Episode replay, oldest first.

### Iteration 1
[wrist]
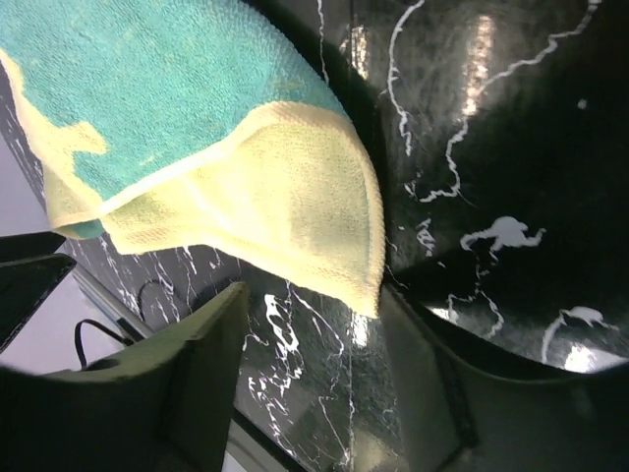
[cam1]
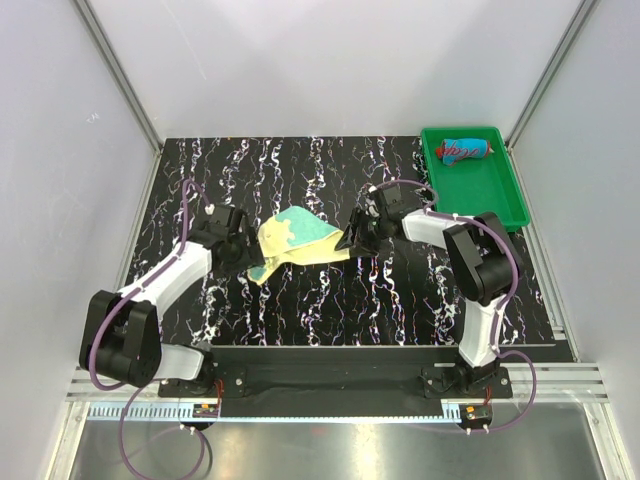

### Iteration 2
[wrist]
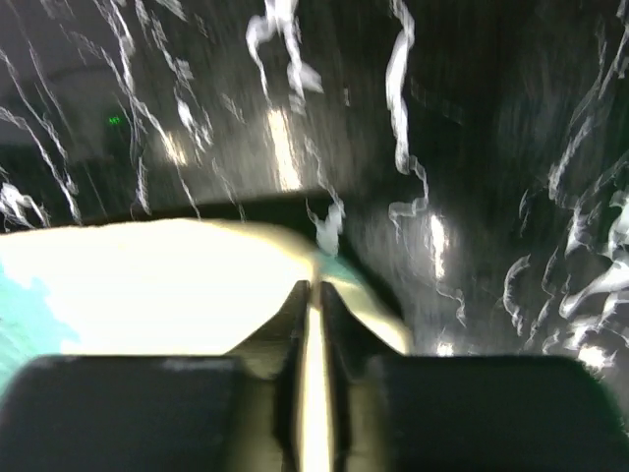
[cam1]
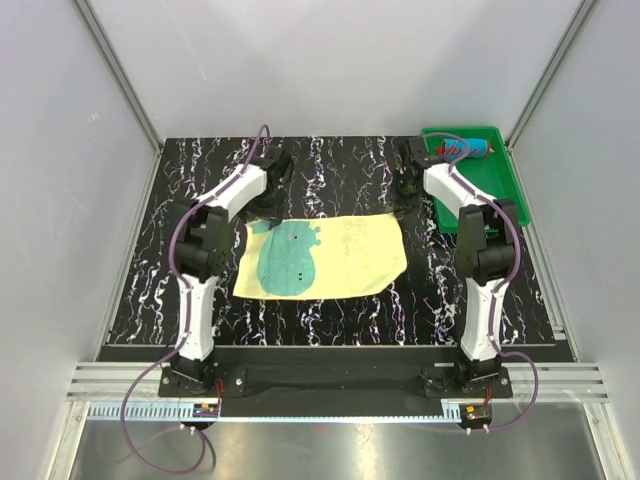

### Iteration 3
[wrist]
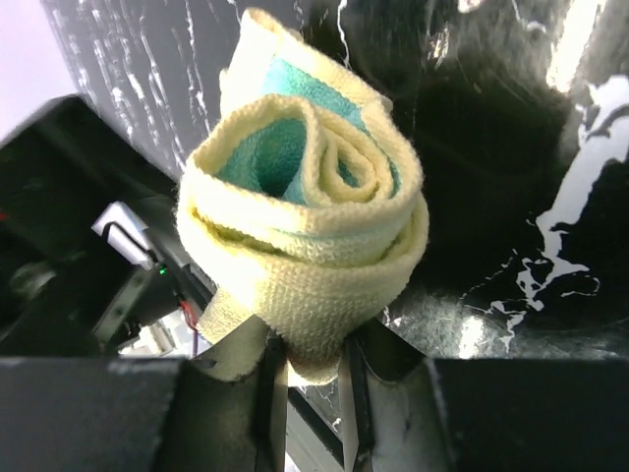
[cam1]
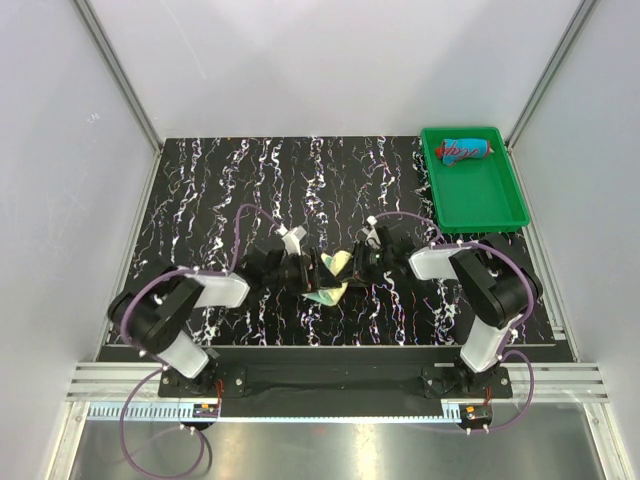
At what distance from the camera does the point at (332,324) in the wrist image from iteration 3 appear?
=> 9.0 centimetres
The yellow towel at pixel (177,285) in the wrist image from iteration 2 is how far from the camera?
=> 22.1 centimetres
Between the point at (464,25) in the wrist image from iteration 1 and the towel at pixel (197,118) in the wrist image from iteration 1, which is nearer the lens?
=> the point at (464,25) in the wrist image from iteration 1
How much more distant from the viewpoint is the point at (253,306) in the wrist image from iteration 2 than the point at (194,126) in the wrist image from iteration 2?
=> 4.0 centimetres
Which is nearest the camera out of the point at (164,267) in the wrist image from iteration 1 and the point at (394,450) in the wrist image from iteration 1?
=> the point at (394,450) in the wrist image from iteration 1
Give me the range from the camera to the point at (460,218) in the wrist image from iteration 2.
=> 16.2 centimetres
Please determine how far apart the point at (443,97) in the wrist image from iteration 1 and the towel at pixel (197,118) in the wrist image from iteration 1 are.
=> 10.1 centimetres
